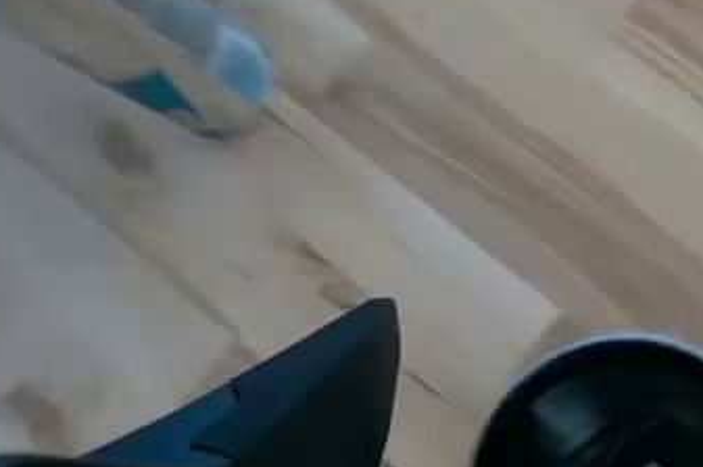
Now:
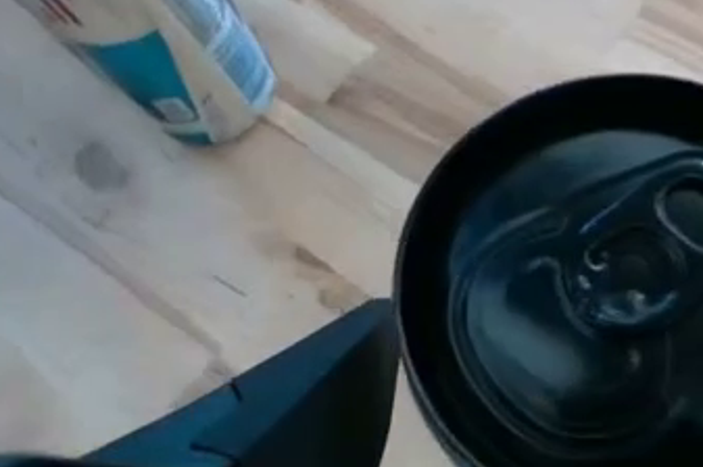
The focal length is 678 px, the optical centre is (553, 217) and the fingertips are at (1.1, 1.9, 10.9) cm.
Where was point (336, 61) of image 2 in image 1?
[332, 49]
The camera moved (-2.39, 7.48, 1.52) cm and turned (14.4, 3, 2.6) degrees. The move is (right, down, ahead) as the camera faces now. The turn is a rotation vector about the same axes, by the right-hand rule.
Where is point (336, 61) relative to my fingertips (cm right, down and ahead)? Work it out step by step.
In image 1: (332, 49)
Lens distortion: small
Without the rotation = (332, 49) rotated by (-14.4, -3, -2.6) degrees = (295, 232)
Disparity in y = 232 − 61 = 171 px
Pixels from centre = 232 − 217 = 15 px
Depth = (focal length × move down − pixels from centre × move ahead) ÷ disparity = (678 × 7.48 − 15 × 1.52) ÷ 171 = (5071.44 − 22.8) ÷ 171 = 5048.64 ÷ 171 = 29.5 cm
Right of the camera = (x − centre x) × depth ÷ focal length = (336 − 553) × 29.5 ÷ 678 = -9.4 cm
Down from the camera = (y − centre y) × depth ÷ focal length = (61 − 217) × 29.5 ÷ 678 = -6.8 cm
From the fingertips = (right, down, depth) − fingertips = (-9.4, -6.8, 29.5) − (1.1, 1.9, 10.9) = (-10.5, -8.7, 18.6) cm
Would closing now pinch that exact spot? no
